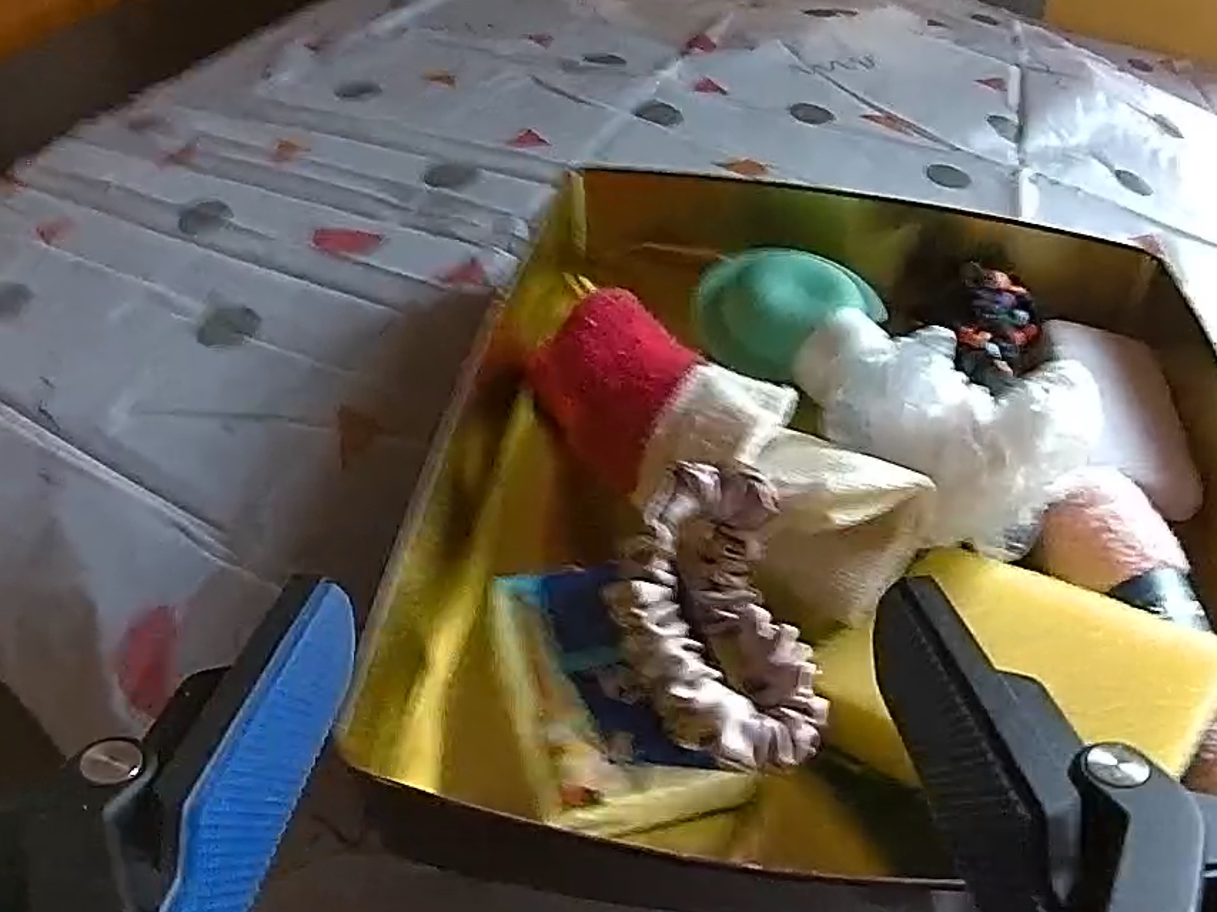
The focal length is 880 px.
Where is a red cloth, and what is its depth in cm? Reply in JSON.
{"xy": [611, 370], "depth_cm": 26.3}
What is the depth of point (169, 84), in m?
0.56
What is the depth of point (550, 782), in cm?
18.6
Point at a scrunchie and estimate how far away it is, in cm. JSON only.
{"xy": [754, 711], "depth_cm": 18.9}
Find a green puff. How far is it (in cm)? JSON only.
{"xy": [761, 299], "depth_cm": 31.8}
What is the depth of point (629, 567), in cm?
21.1
